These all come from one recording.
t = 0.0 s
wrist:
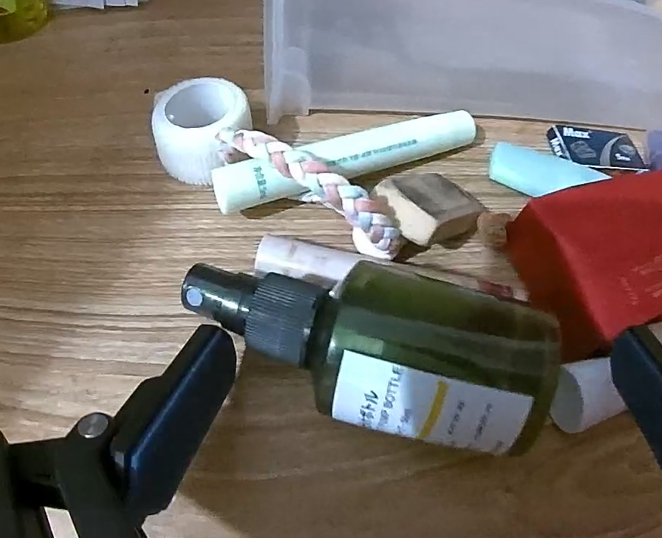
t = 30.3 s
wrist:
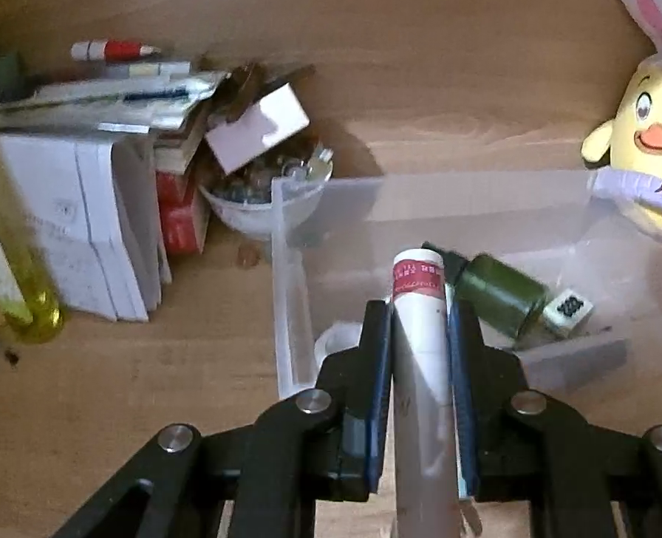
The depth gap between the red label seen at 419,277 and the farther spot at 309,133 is 27 cm.
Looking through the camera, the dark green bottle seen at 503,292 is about 27 cm away.
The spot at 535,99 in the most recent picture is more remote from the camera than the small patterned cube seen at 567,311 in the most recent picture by 11 cm.
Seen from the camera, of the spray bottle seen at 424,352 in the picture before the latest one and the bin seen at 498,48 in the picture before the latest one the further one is the bin.
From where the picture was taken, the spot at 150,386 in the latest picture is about 27 cm away.
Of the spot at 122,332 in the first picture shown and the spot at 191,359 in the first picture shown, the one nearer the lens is the spot at 191,359 in the first picture shown.
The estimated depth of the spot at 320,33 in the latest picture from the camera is 34 cm.
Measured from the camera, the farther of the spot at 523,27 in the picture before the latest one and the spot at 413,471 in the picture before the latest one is the spot at 523,27 in the picture before the latest one.
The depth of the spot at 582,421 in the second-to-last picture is 11 cm.
